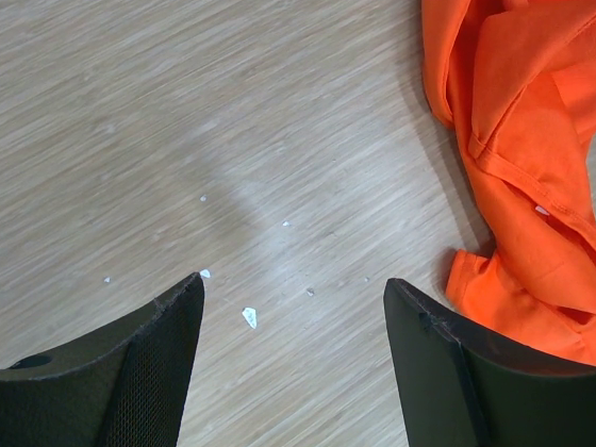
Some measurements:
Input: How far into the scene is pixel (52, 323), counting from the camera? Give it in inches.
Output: around 10.5 inches
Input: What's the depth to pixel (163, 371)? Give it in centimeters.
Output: around 10.4 centimeters
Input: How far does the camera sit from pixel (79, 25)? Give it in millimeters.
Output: around 257 millimeters
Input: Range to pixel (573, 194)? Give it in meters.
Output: around 0.322 meters
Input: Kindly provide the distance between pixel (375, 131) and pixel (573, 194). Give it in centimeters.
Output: around 16.6 centimeters
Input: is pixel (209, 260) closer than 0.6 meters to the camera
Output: yes
